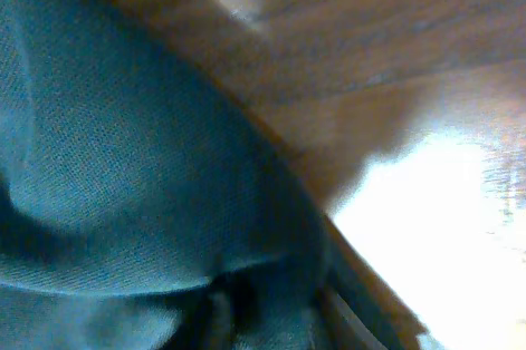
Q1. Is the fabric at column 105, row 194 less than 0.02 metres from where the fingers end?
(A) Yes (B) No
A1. B

